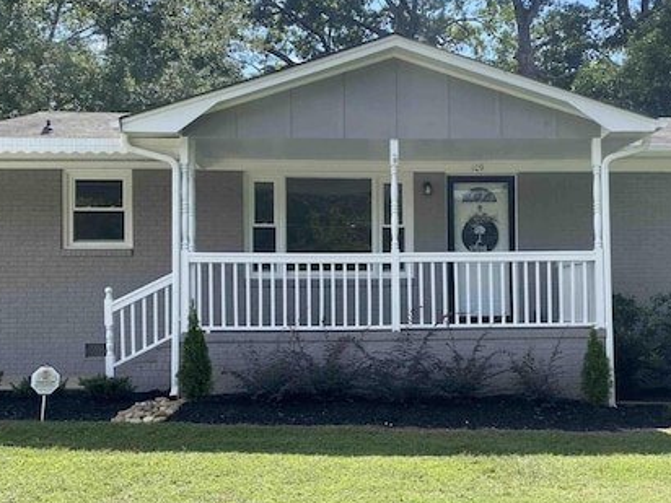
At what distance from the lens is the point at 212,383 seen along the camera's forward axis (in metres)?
7.95

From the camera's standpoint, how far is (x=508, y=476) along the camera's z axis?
5.11 metres

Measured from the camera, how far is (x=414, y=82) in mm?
7960

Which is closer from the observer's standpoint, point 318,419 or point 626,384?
point 318,419

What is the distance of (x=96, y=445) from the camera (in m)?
6.16

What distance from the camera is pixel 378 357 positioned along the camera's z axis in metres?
7.83

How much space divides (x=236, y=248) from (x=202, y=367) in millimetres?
2355

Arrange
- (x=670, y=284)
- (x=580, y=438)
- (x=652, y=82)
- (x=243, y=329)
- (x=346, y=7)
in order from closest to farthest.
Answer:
(x=580, y=438)
(x=243, y=329)
(x=670, y=284)
(x=652, y=82)
(x=346, y=7)

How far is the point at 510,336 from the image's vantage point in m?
7.93

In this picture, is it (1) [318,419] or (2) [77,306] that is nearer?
(1) [318,419]

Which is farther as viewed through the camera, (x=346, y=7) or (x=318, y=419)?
(x=346, y=7)

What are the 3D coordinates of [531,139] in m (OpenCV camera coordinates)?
(2.24, -1.28, 7.97)

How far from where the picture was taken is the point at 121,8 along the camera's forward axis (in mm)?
21313

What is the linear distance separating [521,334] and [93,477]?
4800 mm

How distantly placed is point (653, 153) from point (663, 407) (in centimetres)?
341

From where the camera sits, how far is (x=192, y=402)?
7672mm

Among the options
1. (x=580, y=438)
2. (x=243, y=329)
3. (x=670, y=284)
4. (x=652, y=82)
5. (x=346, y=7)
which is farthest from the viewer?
(x=346, y=7)

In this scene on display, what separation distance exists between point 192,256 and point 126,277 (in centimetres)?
214

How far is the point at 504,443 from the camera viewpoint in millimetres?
6078

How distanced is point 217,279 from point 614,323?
523 centimetres

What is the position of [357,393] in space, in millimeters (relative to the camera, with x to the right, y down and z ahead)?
(244, 1544, 7634)

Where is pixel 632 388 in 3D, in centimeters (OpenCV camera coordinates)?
(376, 173, 860)

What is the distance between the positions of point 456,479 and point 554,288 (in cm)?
505
